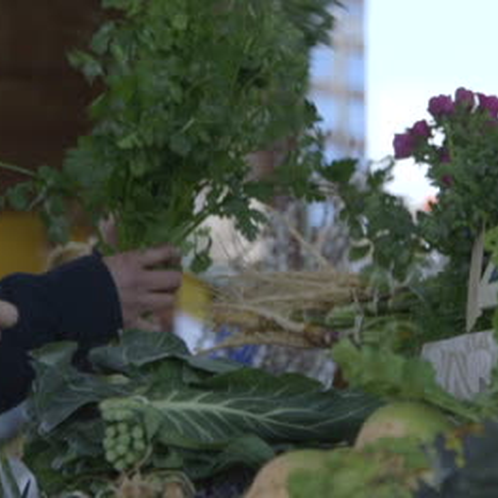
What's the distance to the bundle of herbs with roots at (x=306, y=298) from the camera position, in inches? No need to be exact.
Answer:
87
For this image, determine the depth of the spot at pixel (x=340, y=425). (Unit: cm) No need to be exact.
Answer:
158
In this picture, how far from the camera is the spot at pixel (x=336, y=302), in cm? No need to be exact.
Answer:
220
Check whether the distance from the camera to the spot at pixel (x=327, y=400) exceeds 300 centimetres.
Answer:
no
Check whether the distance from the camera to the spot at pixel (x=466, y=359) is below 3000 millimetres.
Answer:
yes
